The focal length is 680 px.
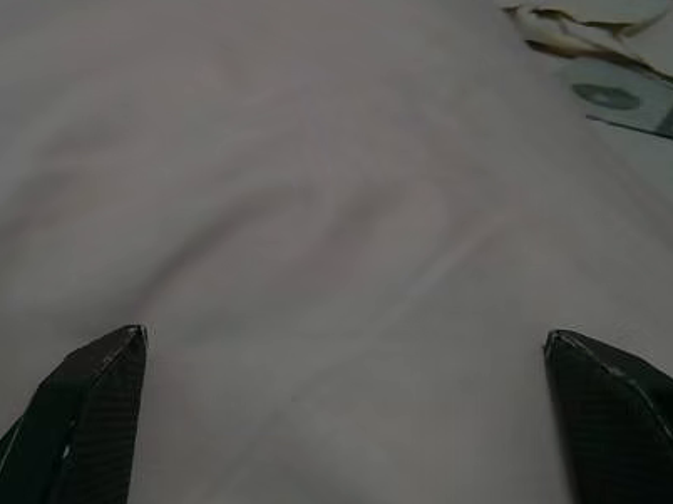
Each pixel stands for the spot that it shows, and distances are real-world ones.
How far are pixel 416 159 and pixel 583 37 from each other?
568 mm

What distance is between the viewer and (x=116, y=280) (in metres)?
0.12

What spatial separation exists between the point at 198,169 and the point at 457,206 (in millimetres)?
54

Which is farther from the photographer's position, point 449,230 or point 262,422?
point 449,230

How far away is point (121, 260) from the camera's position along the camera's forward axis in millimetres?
120

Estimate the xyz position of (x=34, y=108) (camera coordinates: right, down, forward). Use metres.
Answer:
(-0.071, -0.034, 0.155)

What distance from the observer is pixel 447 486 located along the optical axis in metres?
0.10

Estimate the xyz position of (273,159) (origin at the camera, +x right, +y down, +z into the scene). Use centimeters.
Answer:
(-1.4, -2.0, 14.6)

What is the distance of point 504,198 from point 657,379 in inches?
2.46

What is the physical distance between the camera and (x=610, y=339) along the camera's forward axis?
0.13 m

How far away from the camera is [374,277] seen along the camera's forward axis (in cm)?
12.4

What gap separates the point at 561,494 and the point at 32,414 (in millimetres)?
73

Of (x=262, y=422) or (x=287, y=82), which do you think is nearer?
(x=262, y=422)

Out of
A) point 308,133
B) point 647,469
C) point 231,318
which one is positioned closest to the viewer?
point 647,469

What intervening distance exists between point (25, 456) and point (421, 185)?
99 mm

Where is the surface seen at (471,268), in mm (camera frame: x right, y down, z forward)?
(25, 3, 130)

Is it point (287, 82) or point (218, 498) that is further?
point (287, 82)

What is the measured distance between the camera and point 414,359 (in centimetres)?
11.5

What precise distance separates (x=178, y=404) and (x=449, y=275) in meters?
0.05

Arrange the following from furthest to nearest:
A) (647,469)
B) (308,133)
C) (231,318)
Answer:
1. (308,133)
2. (231,318)
3. (647,469)

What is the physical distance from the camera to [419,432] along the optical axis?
105 millimetres

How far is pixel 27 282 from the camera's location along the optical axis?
0.372 ft

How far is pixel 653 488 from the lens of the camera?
0.272 ft
